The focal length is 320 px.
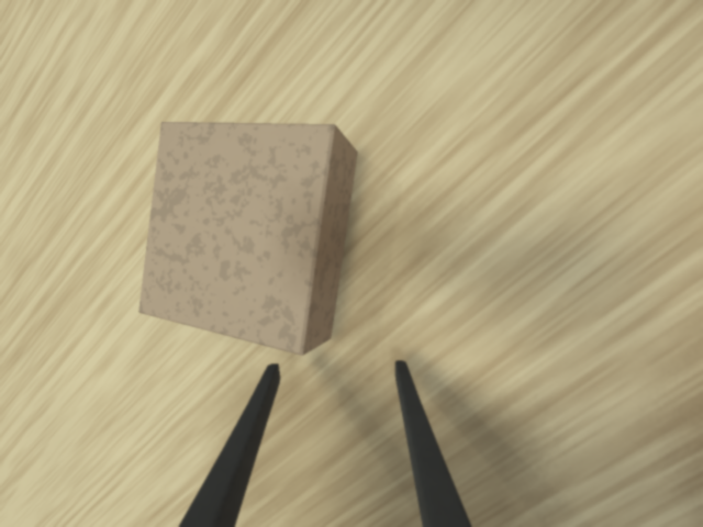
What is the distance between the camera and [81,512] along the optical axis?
6.09 inches

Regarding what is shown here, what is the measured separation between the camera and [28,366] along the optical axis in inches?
6.61

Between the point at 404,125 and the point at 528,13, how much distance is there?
0.048m

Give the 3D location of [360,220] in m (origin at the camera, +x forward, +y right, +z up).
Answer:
(0.113, 0.003, 0.015)

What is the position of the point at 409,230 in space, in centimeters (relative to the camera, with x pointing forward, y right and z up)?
(10.7, 2.0, 1.1)

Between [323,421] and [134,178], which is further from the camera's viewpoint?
[134,178]

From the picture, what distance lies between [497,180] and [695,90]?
0.053m

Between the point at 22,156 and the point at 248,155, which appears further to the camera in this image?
the point at 22,156

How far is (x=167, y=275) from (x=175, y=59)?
100 mm

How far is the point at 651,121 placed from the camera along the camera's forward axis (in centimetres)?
8.7

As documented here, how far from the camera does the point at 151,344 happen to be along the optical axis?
0.142 m

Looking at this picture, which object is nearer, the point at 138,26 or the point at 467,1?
the point at 467,1

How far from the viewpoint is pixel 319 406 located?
117 millimetres

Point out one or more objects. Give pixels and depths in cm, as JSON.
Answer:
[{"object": "box", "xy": [249, 230], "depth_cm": 9.8}]

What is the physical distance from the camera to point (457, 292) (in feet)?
0.336

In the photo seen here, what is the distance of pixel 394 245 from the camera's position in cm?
10.9

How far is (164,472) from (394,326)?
0.124 meters

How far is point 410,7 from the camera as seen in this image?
0.108 m
